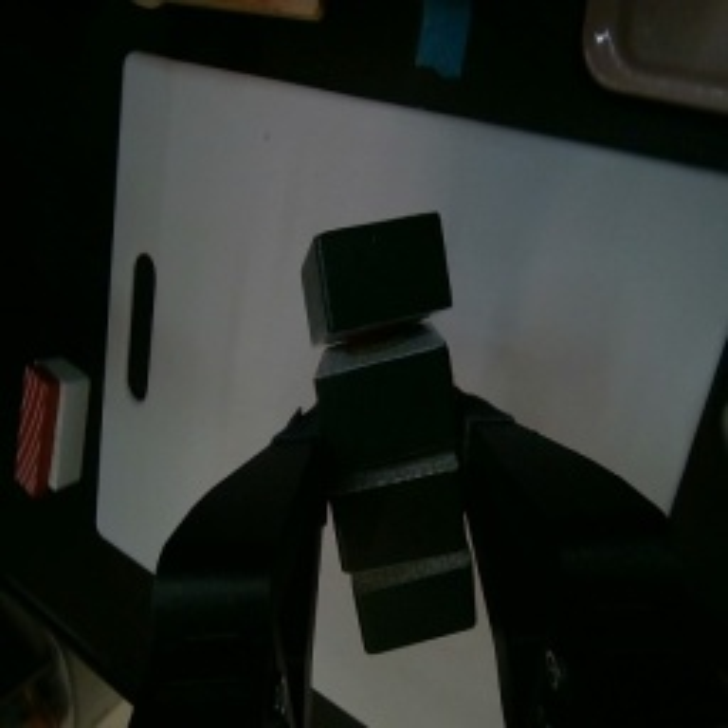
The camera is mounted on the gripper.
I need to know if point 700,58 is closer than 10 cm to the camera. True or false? False.
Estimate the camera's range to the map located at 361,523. I'd need a view that shows the map, and this one doesn't.
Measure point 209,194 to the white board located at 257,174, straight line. About 3.9 cm.
